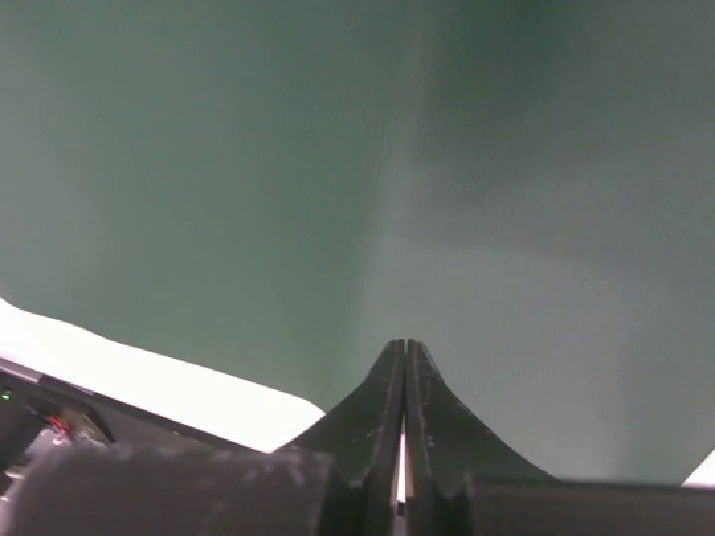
What depth would a depth sensor at the camera report for the spot at 211,384? Tell me briefly.

Estimated at 14.7 inches.

What depth would a depth sensor at the camera report for the spot at 3,426? Tell me briefly.

Estimated at 20.7 inches.

What depth would a depth sensor at the camera report for the spot at 464,195? Tell me briefly.

Estimated at 7.4 inches.

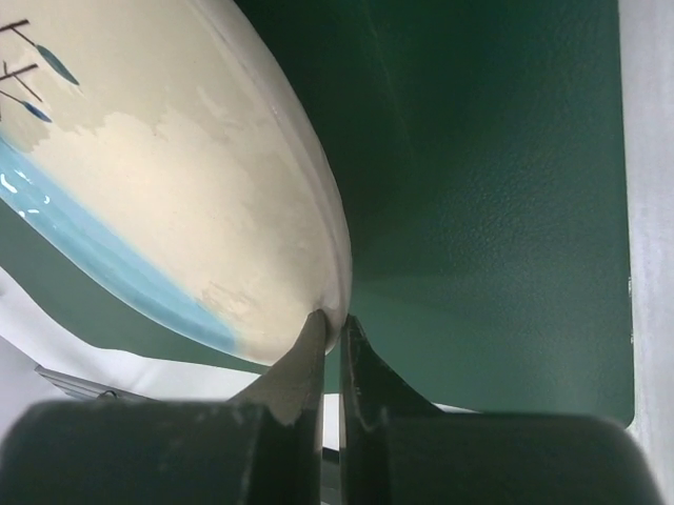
What depth would a depth sensor at the camera report for the spot at 459,405? Tell me briefly.

Estimated at 9.5 inches.

What depth would a depth sensor at the camera report for the spot at 563,301? Tell me briefly.

Estimated at 6.5 inches.

What depth would a depth sensor at the camera report for the spot at 78,344? Tell me briefly.

Estimated at 18.8 inches.

